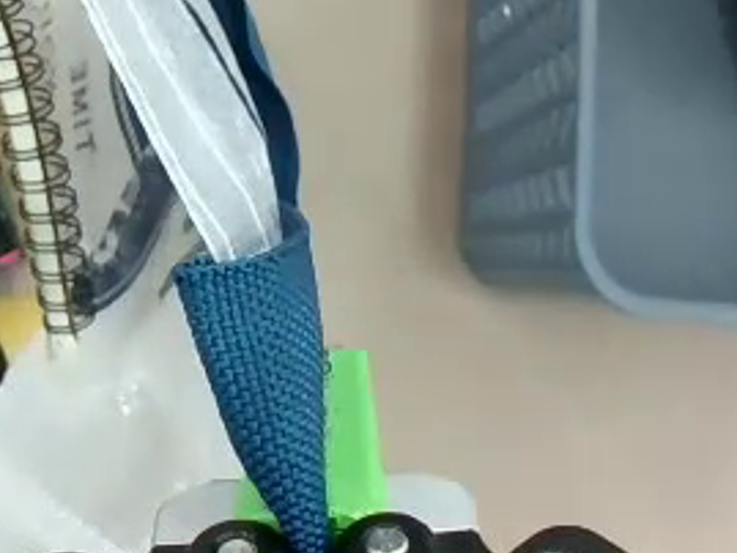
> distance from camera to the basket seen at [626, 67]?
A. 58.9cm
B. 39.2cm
B
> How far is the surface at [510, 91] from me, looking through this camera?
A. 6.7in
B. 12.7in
B
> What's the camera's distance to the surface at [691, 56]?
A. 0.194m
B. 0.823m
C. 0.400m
C
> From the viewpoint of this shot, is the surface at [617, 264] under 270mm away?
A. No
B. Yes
A
